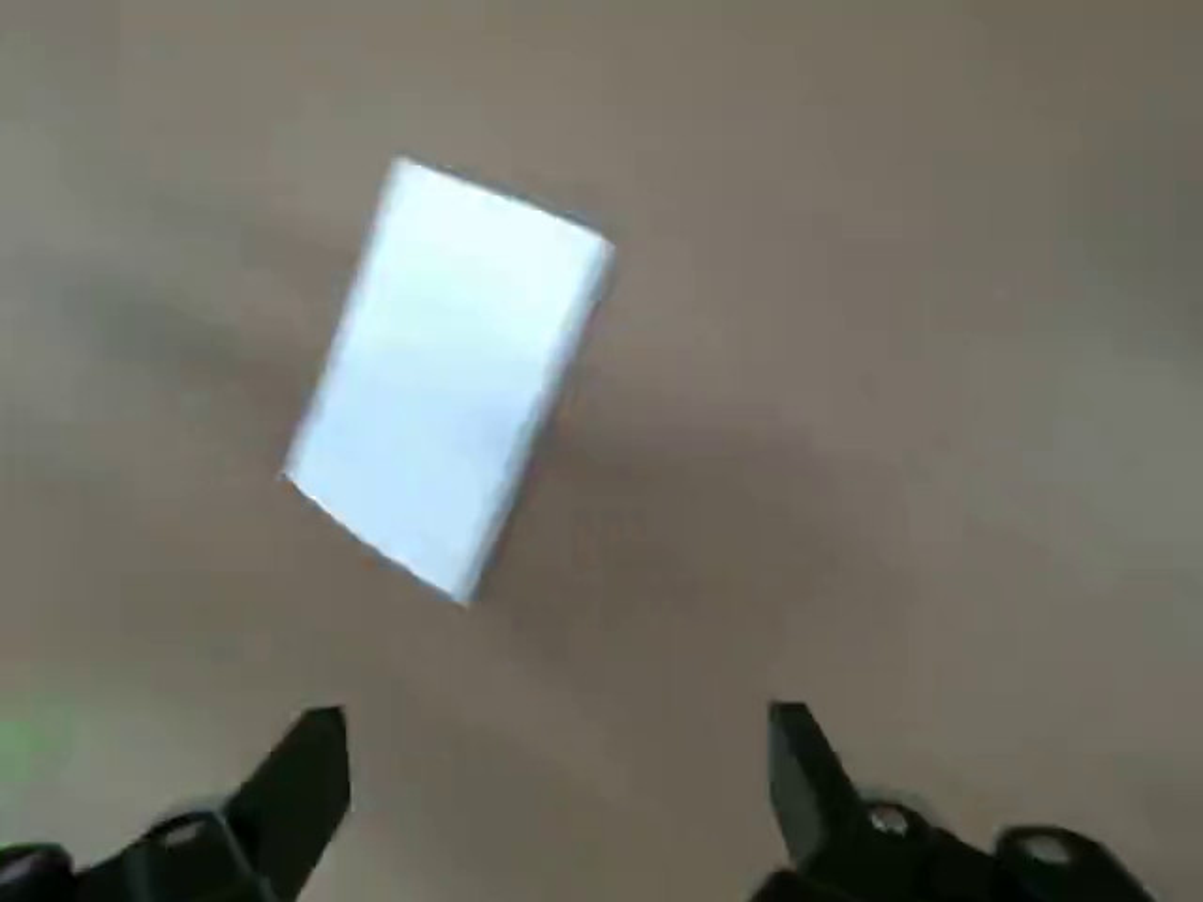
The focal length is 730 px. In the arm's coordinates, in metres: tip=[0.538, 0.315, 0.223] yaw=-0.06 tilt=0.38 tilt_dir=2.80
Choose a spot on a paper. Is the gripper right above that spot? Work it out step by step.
Paper: pixel (453, 374)
Spot straight below the gripper: (747, 558)
Gap right in the image: about -0.165 m
Gap up in the image: about 0.097 m
Image right, in the arm's axes = (cos(yaw), sin(yaw)) = (cos(-0.06), sin(-0.06)) = (0.998, -0.060)
Image up, in the arm's axes = (-sin(yaw), cos(yaw)) = (0.060, 0.998)
Move = gap right * image right + gap up * image up = -0.165 * (0.998, -0.060) + 0.097 * (0.060, 0.998) = (-0.159, 0.107) m
New position = tip + move = (0.538, 0.315) + (-0.159, 0.107) = (0.379, 0.422) m
Length of the move = sqrt((-0.159)^2 + 0.107^2) = 0.192 m
Lined up (within 0.02 m)? 0.192 >= 0.02, so no
